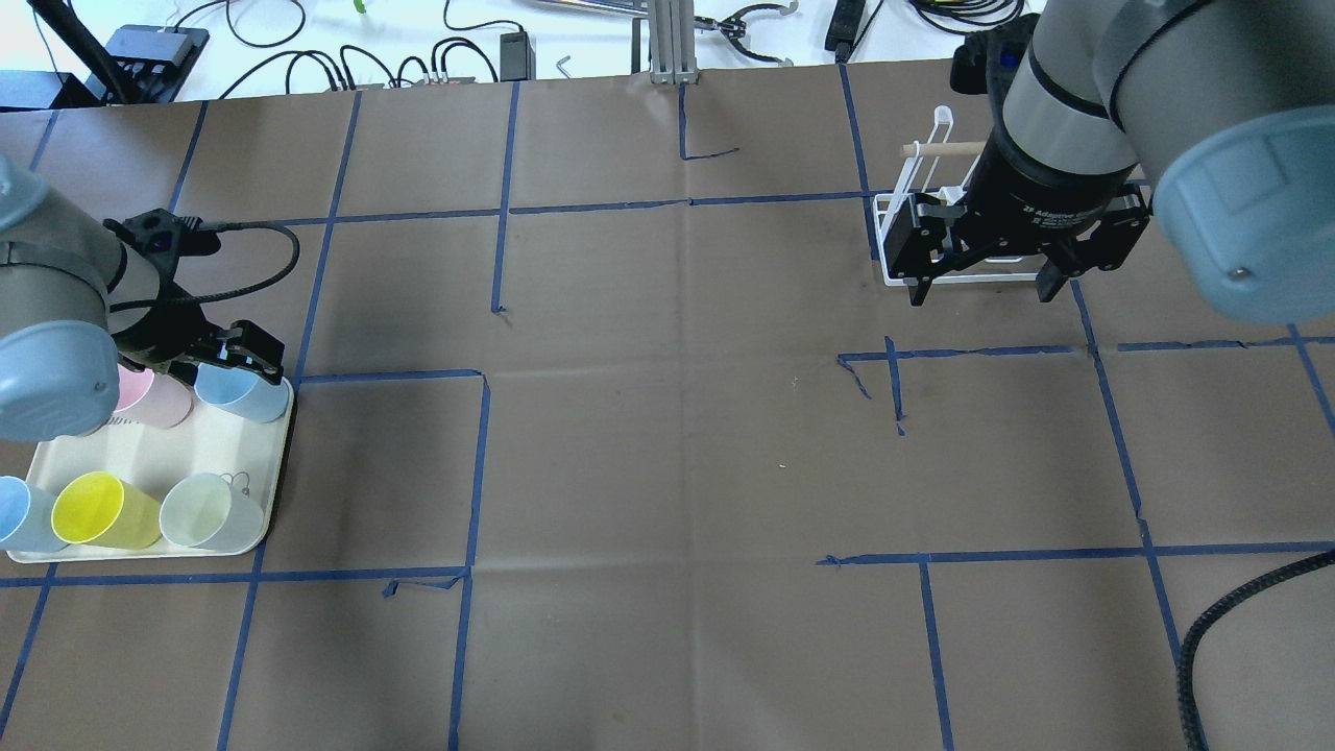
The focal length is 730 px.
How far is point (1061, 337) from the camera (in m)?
0.871
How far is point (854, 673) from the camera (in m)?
0.737
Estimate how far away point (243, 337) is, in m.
0.665
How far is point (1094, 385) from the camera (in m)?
0.842
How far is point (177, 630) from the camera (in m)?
0.785
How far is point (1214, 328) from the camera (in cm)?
86.5
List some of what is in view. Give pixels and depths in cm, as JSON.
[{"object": "black power adapter", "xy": [516, 55], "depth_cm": 120.8}, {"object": "yellow plastic cup", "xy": [94, 508], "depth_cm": 80.7}, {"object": "aluminium frame post", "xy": [672, 56], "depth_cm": 102.7}]
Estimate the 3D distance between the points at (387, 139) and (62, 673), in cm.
75.5
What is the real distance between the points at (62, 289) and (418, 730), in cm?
50.9
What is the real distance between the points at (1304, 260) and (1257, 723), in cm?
70.8
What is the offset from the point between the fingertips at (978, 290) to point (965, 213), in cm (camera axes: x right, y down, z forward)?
-4.5, -3.8, -8.7
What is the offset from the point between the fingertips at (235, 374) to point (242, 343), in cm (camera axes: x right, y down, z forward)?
6.4, -2.8, -9.7
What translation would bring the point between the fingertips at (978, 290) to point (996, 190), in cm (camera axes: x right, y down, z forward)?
-4.6, -4.0, -13.3
